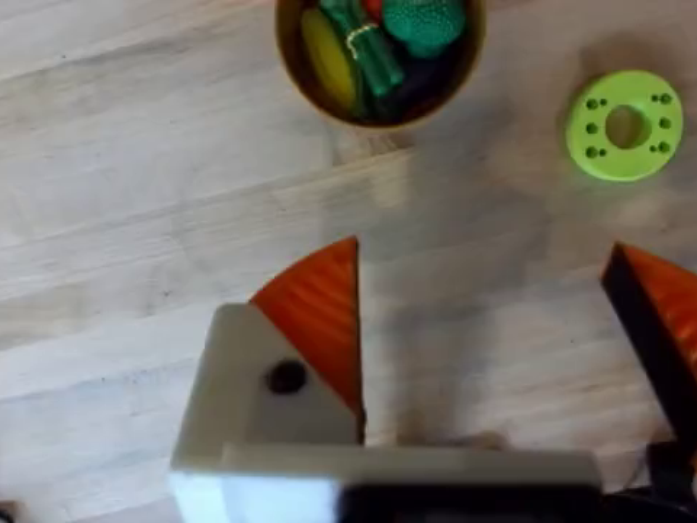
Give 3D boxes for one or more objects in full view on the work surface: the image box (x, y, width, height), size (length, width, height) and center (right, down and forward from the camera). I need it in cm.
- lime green plastic disc: [566, 71, 118, 111]; [9.3, 8.7, 2.3]; [23.3, -11.3, 45.5] cm

